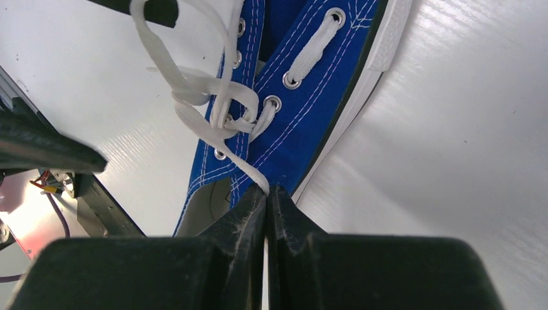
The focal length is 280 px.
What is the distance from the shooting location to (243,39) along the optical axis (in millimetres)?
143

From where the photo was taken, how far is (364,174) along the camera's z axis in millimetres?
178

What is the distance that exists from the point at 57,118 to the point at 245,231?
47.3 cm

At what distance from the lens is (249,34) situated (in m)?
0.141

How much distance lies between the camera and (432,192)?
15.9cm

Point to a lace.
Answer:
(213, 104)

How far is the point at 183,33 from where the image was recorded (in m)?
0.228

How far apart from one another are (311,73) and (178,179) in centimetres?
20.3

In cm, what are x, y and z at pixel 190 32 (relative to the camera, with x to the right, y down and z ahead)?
(-6.5, -9.8, 22.3)

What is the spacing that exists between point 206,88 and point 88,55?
266 millimetres

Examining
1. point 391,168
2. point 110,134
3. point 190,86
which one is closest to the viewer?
point 190,86

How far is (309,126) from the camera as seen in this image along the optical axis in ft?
0.493

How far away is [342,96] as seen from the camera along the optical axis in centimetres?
14.5

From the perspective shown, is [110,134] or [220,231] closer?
[220,231]

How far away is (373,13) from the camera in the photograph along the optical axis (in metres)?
0.125

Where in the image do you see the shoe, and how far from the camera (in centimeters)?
[311, 110], 14.5 centimeters

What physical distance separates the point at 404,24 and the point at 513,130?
0.239 ft

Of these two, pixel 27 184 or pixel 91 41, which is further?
pixel 27 184

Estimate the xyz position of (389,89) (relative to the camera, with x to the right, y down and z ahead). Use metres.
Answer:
(0.066, -0.036, 0.156)
